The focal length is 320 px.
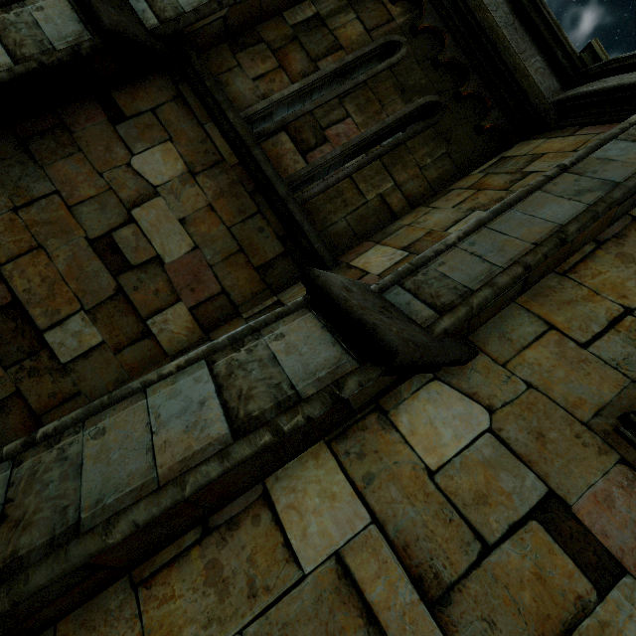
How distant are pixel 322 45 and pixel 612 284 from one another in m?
4.35

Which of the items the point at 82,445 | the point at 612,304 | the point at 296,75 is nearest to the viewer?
the point at 82,445

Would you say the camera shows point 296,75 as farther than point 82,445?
Yes

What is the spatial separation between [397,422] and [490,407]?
1.93 feet

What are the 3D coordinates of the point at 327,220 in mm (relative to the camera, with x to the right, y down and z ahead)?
(119, -1236, 4016)

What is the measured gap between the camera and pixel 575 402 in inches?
76.4

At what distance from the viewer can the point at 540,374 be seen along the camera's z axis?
2078 mm

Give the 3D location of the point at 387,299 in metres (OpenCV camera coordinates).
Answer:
(0.52, -0.14, 2.39)

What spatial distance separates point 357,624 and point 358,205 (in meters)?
3.89

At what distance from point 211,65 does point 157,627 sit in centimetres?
532

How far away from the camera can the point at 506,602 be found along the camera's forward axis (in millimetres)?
1510

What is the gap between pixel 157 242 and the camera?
3.56m

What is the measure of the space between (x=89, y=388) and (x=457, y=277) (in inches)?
143

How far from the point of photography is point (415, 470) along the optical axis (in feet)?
6.19

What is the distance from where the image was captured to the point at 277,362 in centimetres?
195

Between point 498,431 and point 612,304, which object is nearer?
point 498,431

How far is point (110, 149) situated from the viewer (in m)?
3.58

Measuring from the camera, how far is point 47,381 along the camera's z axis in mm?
3186

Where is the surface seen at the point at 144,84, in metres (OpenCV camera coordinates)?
(-2.04, -2.75, 3.75)

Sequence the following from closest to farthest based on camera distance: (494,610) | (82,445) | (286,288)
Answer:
1. (494,610)
2. (82,445)
3. (286,288)

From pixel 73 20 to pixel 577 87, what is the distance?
605 centimetres

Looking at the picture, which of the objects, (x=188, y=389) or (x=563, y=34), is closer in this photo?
(x=188, y=389)

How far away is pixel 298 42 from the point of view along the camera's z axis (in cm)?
413
